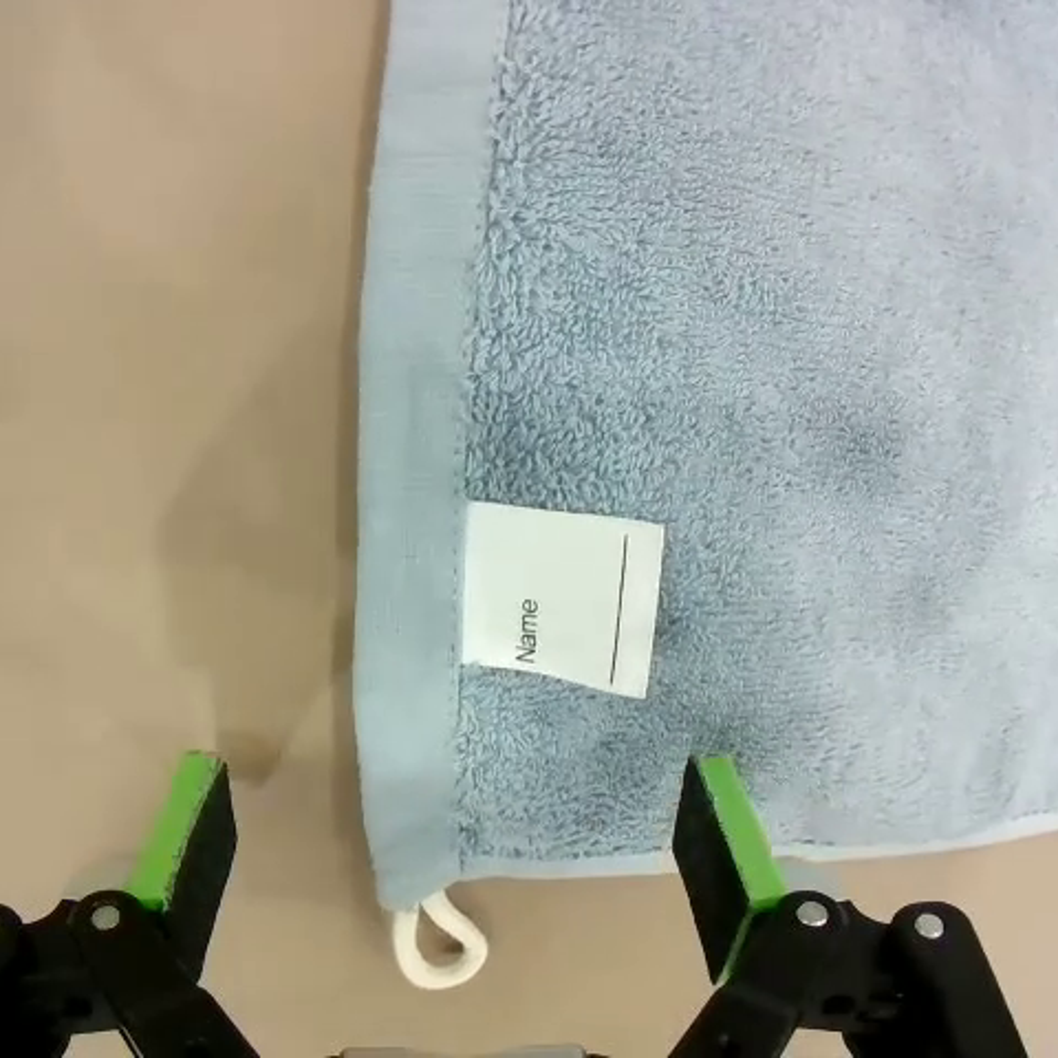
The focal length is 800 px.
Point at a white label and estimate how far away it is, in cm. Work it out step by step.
Position in the image: (563, 602)
Opposite edges: (464, 589), (654, 611)
Span in pixels = √((654 - 464)² + (611 - 589)²) = 191 px
Actual span ≈ 3.4 cm
Depth = focal length × actual span / span in pixels = 800 × 3.4 / 191 = 14.2 cm
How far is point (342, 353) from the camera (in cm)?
12.8
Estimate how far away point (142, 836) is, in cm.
15.5
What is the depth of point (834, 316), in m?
0.128
